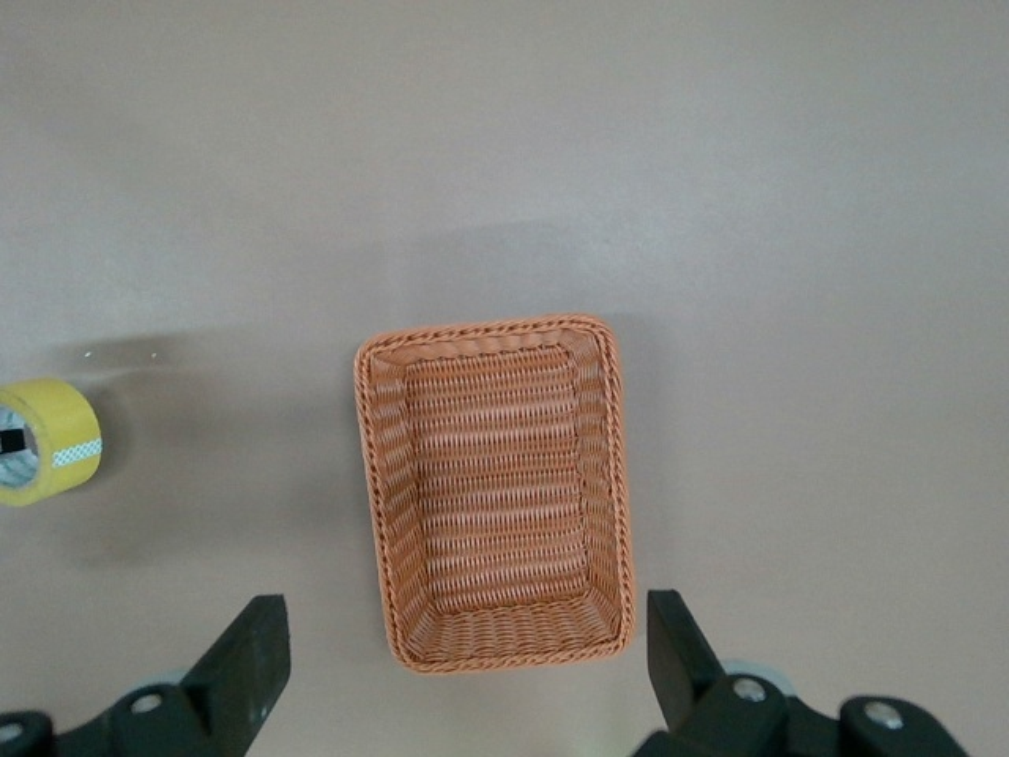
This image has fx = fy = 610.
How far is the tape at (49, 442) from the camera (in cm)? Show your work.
Actual size ≈ 11.0 cm
Edges: (51, 379), (51, 495)
Size in the image = 495 - 379 = 116 px
Depth = focal length × actual size / size in the image = 610 × 11.0 / 116 = 57.8 cm
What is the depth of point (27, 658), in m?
0.658
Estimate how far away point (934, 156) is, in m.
0.581
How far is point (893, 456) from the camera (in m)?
0.621
